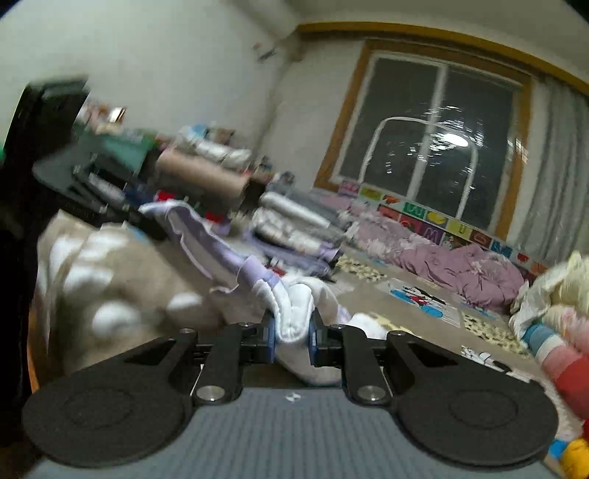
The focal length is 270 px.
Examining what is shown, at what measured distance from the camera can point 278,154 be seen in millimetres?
2445

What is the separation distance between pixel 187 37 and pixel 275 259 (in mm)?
1915

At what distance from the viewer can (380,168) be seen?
1.94 metres

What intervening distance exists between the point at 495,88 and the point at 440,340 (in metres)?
2.15

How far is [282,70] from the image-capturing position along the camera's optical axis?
2.35 metres

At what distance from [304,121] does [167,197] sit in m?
1.98

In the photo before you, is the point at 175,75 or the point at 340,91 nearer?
the point at 175,75

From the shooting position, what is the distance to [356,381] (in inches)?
2.54

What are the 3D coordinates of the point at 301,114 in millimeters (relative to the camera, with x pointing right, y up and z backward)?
(97, 1242, -2325)

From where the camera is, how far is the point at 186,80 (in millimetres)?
1658

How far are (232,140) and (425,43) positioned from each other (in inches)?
76.22

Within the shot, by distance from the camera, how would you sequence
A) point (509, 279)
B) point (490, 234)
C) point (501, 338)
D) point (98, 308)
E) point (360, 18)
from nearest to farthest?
point (98, 308), point (501, 338), point (509, 279), point (490, 234), point (360, 18)

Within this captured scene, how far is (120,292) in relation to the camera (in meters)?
0.30

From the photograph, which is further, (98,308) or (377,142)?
(377,142)

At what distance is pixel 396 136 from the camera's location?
1876mm

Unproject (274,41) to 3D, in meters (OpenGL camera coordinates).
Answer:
(-0.165, 2.003, -2.089)

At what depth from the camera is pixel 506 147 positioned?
1.44m

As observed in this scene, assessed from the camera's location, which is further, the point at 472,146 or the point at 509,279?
the point at 472,146

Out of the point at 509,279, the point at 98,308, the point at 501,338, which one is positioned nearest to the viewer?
the point at 98,308

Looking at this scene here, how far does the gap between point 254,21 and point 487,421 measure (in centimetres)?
275.5

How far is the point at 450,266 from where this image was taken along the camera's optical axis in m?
1.40

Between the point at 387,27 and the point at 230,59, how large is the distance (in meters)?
1.39

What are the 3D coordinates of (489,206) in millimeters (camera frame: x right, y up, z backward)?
(1394, 297, -1549)
